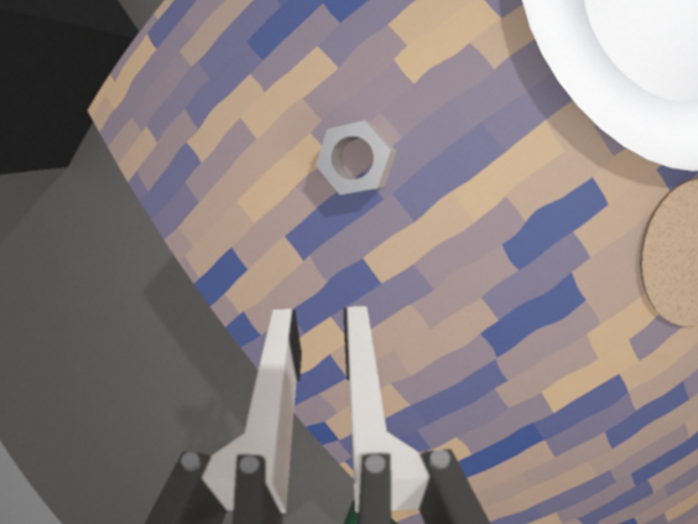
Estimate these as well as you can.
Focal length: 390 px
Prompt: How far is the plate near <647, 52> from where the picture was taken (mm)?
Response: 160

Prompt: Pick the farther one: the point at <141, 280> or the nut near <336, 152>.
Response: point at <141, 280>

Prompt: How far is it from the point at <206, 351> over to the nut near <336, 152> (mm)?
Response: 1037

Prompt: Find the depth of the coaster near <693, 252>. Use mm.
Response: 178

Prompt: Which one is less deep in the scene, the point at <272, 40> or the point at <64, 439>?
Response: point at <272, 40>

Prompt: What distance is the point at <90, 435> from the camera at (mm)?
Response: 1518

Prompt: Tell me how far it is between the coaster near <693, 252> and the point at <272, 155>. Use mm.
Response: 283

